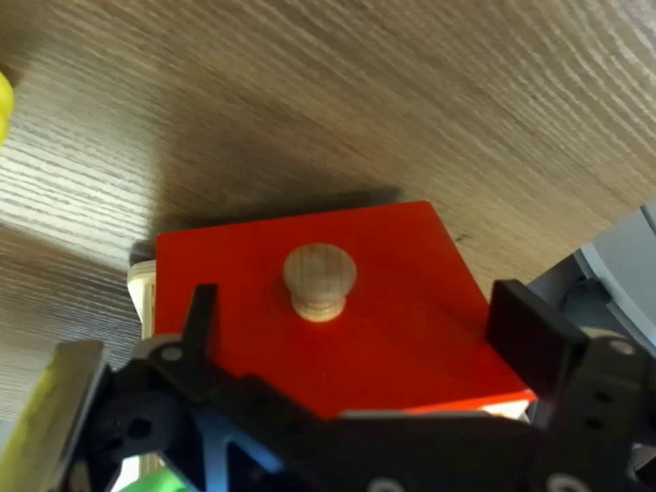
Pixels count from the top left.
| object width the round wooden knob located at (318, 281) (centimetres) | 2.4 |
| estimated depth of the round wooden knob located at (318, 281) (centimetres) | 16.6 |
